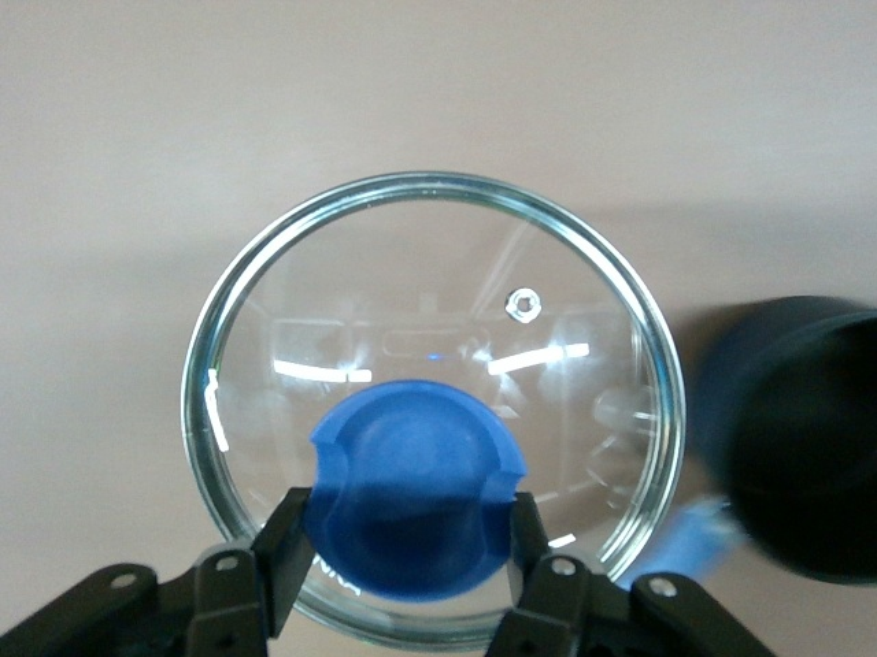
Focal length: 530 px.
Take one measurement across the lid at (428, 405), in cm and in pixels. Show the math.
True span ≈ 17.0 cm
Edge pixels: (213, 518), (647, 292)
Apparent span = sqrt((647 - 213)^2 + (518 - 292)^2) = 489 px
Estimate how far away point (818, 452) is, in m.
0.370
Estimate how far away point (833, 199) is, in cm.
34.1
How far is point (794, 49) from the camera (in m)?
0.324
